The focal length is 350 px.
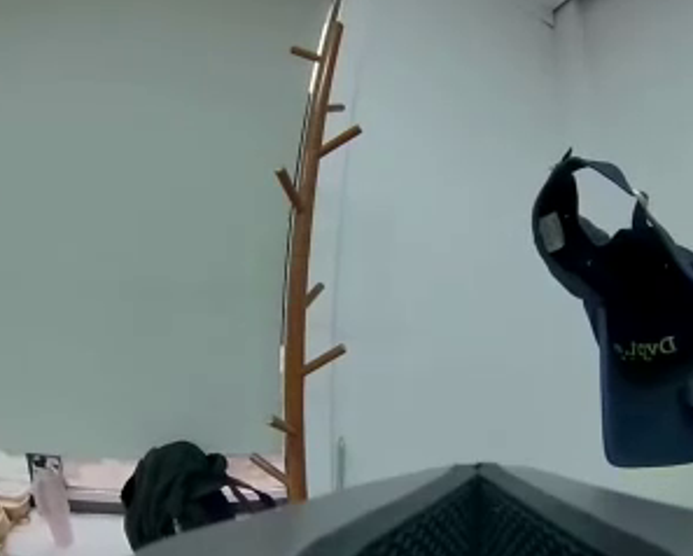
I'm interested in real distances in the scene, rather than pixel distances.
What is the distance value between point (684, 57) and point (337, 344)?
151.6cm

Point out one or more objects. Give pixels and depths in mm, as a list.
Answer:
- cap [659,318]: 201 mm
- coat rack [304,283]: 580 mm

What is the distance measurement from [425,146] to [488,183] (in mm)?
255

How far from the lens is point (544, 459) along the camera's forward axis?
1.084 meters

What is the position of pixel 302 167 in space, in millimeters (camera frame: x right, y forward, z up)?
(-77, 592, 181)

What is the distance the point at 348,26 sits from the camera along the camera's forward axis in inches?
42.08

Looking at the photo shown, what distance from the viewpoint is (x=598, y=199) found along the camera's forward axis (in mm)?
1063

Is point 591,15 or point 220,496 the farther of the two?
point 591,15

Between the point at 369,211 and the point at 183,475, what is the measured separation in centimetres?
85.8

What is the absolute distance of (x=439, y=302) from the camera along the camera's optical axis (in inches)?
41.85

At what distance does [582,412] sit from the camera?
1.034m

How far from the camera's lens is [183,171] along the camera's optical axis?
43.10 inches

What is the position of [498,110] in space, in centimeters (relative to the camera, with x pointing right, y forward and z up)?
(52.1, 115.5, 63.4)

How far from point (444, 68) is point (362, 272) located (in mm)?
782

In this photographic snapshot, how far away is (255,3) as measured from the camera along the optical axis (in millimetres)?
1130

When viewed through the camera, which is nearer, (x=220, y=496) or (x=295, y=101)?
(x=220, y=496)

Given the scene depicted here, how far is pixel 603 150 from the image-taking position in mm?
1038
